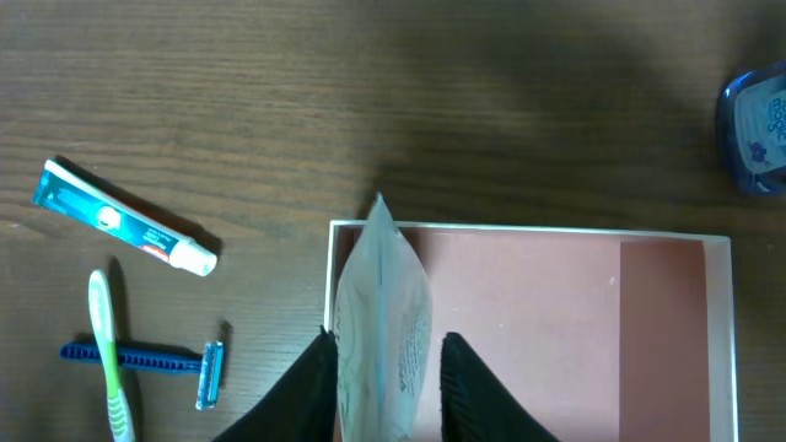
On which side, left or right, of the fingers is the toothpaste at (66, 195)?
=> left
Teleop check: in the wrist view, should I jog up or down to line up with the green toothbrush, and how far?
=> down 160 mm
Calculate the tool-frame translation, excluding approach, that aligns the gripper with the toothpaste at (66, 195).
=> left 225 mm, down 28 mm
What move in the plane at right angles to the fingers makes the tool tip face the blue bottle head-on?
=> right 233 mm, up 34 mm
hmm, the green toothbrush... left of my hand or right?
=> left
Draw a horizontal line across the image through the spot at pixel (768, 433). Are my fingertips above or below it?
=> above
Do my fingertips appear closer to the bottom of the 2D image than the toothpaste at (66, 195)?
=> yes
